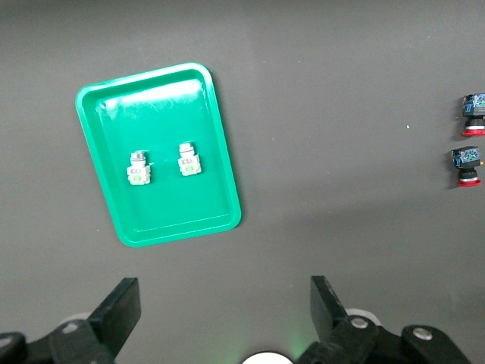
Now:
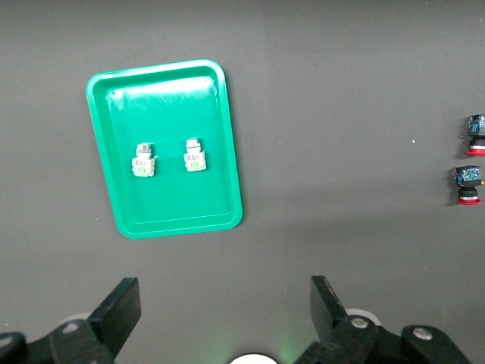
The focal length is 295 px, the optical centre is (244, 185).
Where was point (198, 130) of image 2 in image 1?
[191, 134]
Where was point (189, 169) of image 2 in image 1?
[184, 173]
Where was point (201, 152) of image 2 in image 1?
[195, 155]
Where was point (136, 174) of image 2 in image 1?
[132, 183]
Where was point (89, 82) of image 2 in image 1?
[78, 95]
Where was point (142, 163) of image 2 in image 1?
[137, 171]
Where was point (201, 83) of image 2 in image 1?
[190, 87]
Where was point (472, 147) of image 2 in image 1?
[468, 128]
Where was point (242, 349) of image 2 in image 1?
[254, 349]
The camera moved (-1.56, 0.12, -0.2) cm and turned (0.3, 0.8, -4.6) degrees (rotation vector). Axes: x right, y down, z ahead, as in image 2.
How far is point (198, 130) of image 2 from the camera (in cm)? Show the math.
Same point in image 1: (191, 134)
Lens distortion: small
Corrected for the turn = (191, 134) rotated by (-0.3, -0.8, 4.6) degrees = (191, 131)
Disparity in x = 191 - 198 = -7 px, too small to triangulate
Depth ≈ 58.7 cm
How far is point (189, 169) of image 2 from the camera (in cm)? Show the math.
Same point in image 1: (184, 173)
Lens distortion: small
Corrected for the turn = (184, 173) rotated by (-0.3, -0.8, 4.6) degrees = (181, 170)
Disparity in x = 181 - 189 = -8 px, too small to triangulate
Depth ≈ 57.8 cm
